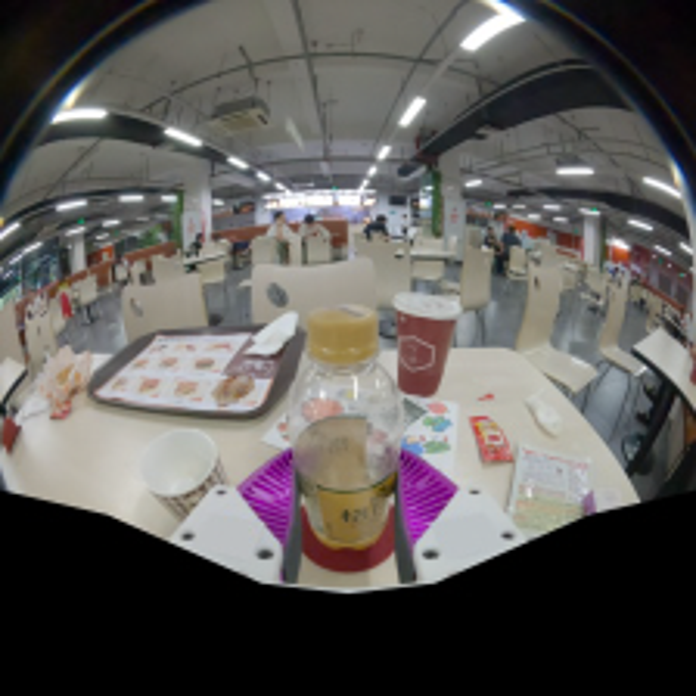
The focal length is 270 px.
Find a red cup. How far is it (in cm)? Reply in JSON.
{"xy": [427, 337], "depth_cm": 31.6}
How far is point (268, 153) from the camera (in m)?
5.512
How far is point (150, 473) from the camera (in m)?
0.167
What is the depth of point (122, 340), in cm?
255.0
